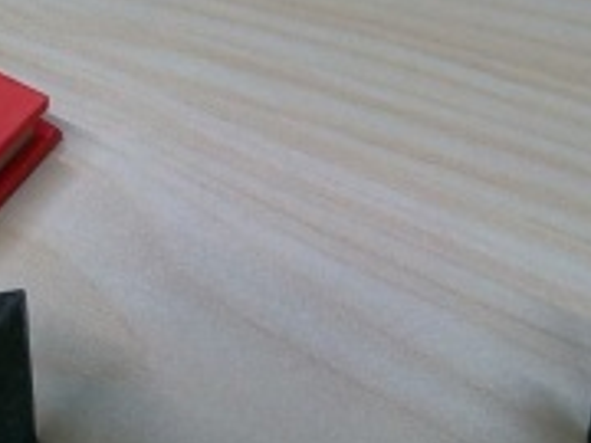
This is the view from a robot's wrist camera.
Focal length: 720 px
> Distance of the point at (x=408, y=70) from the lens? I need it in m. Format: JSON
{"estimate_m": 0.141}
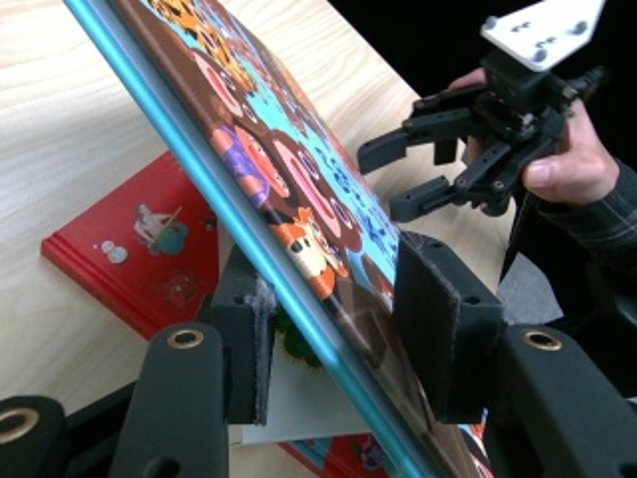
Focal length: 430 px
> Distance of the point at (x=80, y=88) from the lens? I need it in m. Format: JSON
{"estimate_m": 0.259}
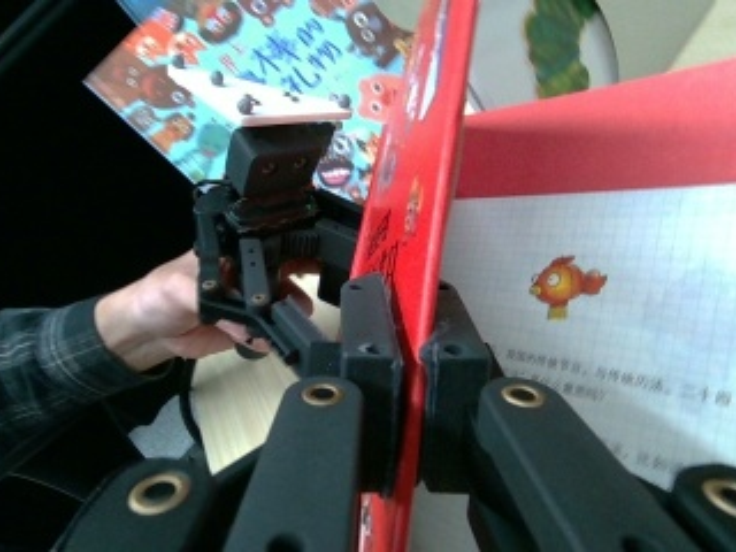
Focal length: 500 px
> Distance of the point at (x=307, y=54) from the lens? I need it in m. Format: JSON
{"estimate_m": 0.441}
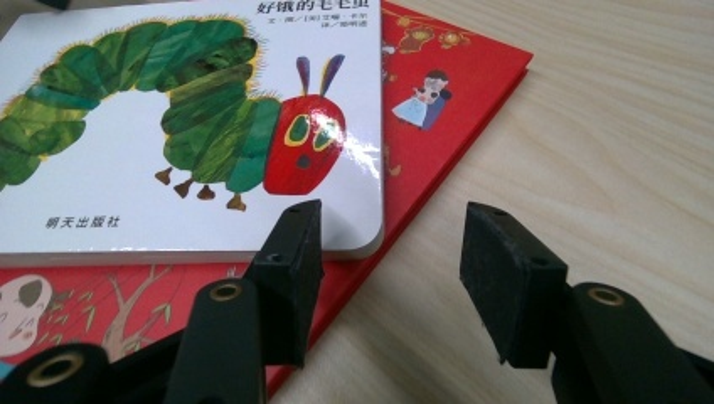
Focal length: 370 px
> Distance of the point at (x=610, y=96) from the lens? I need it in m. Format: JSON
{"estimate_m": 0.148}
